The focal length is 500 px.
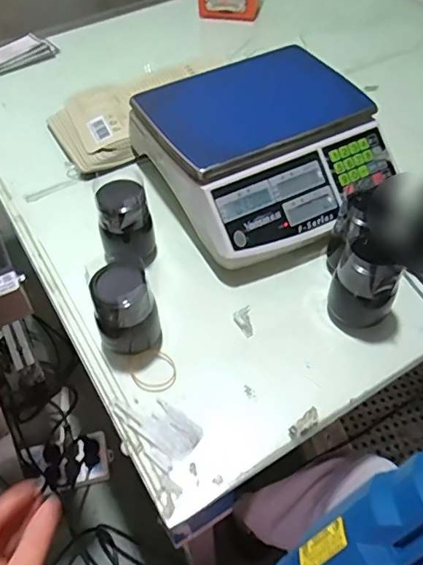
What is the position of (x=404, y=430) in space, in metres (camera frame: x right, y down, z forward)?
(0.419, 0.320, 1.123)

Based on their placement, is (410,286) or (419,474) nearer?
(419,474)

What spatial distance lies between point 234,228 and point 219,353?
0.547 feet

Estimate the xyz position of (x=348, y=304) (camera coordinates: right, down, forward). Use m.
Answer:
(0.149, 0.023, 0.553)

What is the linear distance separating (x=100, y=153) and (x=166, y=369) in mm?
388

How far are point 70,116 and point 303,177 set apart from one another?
44.3 centimetres

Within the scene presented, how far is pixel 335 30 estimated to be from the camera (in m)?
1.352

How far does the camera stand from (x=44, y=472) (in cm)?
104.7

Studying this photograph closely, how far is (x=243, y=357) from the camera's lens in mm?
644

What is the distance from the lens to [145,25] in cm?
116.9

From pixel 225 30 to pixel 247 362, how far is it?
80.6 centimetres

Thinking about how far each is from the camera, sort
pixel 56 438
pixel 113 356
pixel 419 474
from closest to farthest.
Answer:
pixel 419 474, pixel 113 356, pixel 56 438

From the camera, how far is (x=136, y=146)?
2.439 feet

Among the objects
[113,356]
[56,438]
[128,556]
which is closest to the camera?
[113,356]

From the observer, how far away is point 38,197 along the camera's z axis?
0.726 metres

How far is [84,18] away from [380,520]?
1.761 metres

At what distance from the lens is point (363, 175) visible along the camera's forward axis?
64.2 cm

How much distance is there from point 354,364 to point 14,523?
0.406m

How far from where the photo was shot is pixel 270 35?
150.9cm

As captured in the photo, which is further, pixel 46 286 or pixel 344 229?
pixel 46 286

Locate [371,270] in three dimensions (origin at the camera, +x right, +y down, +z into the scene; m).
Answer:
(0.157, -0.013, 0.497)

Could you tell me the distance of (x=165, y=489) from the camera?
464mm

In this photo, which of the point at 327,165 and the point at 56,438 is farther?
the point at 56,438
